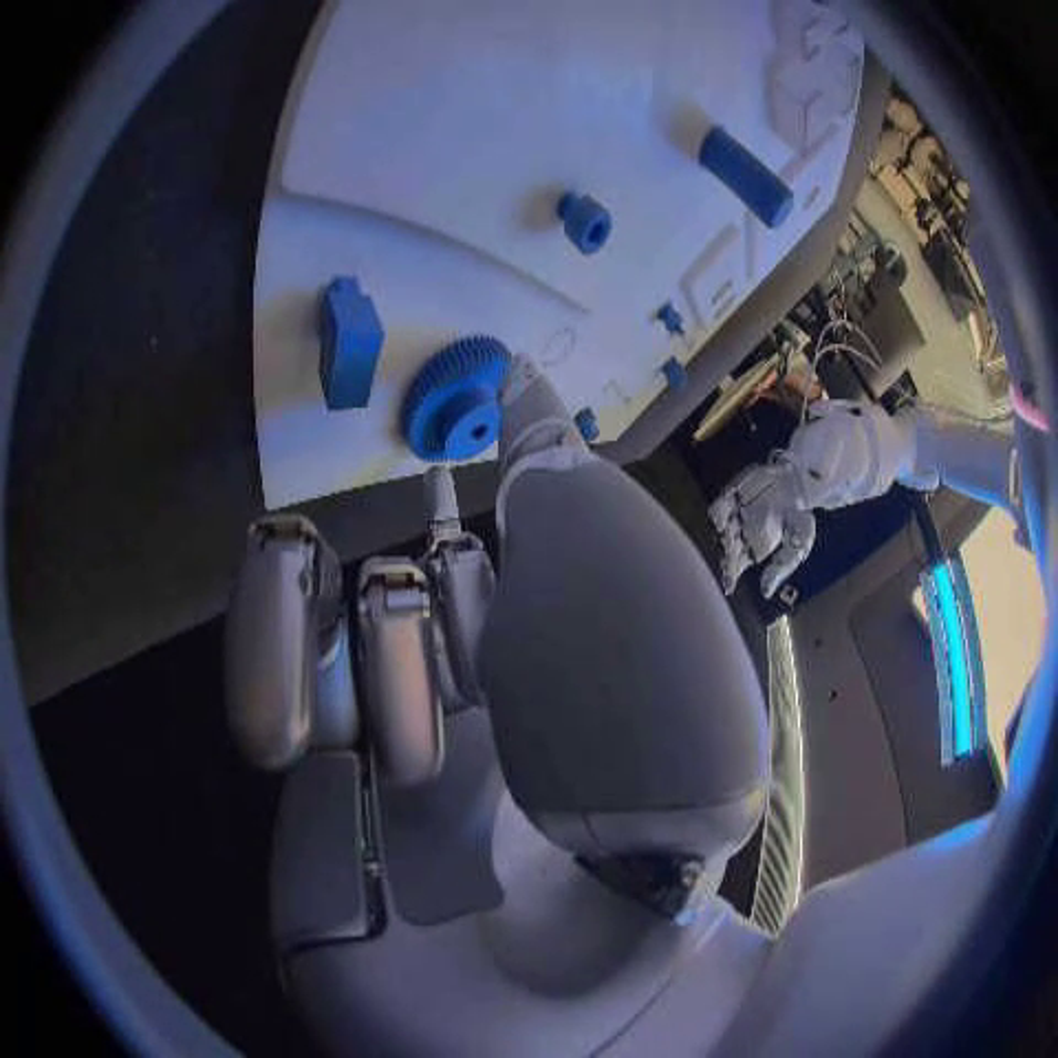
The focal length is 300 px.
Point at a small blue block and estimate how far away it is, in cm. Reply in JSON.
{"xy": [349, 342], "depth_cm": 6.1}
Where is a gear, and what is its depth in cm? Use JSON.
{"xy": [457, 395], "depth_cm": 12.1}
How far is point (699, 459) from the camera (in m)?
2.251
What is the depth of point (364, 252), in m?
0.064
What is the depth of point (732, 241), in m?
0.138
